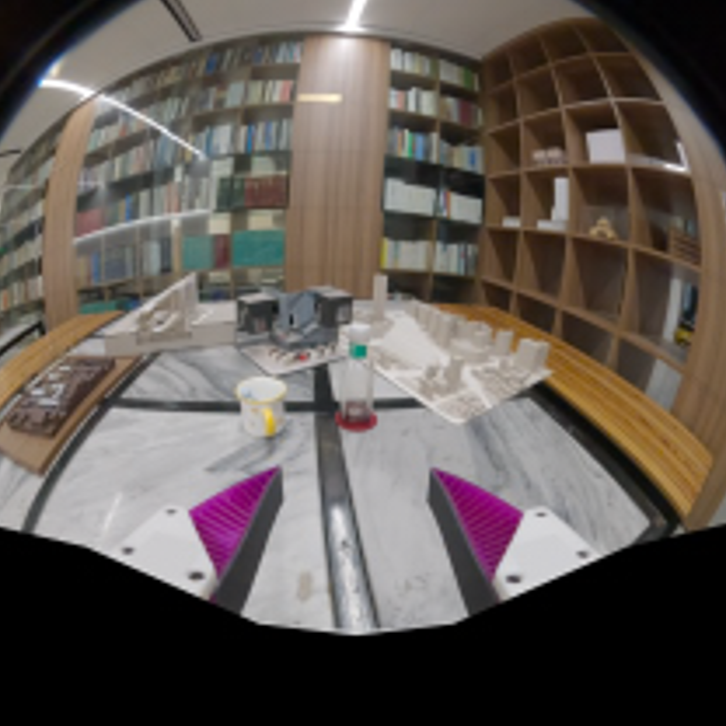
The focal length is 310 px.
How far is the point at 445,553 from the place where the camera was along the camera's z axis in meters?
0.349

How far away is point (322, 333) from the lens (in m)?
0.930

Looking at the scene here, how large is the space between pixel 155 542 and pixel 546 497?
0.565 metres

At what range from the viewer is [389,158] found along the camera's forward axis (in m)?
2.199

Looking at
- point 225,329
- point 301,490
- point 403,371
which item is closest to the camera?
point 301,490

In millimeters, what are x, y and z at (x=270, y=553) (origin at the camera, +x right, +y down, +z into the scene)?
(-121, 254, 334)

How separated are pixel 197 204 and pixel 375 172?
4.800 feet

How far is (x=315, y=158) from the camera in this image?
197.7 cm

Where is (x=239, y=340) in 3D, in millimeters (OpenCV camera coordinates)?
(-449, -82, 1045)

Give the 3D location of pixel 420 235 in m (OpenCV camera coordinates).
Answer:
(0.532, -1.164, 2.596)

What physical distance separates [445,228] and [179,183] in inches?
93.93

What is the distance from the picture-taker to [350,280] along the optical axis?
8.009 feet

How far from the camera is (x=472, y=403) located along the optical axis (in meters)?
0.733

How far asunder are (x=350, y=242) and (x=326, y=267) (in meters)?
0.279

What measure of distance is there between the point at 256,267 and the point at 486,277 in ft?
6.586

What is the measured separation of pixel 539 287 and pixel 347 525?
8.044 feet

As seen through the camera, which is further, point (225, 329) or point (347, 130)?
point (347, 130)

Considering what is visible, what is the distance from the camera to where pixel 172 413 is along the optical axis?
59.9cm

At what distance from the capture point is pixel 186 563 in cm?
6.5

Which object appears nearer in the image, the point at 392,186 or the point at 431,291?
the point at 392,186

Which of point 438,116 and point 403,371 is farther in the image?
point 438,116

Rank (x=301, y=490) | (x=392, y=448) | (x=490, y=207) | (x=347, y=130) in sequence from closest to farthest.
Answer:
(x=301, y=490)
(x=392, y=448)
(x=347, y=130)
(x=490, y=207)

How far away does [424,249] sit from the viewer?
245.4 cm
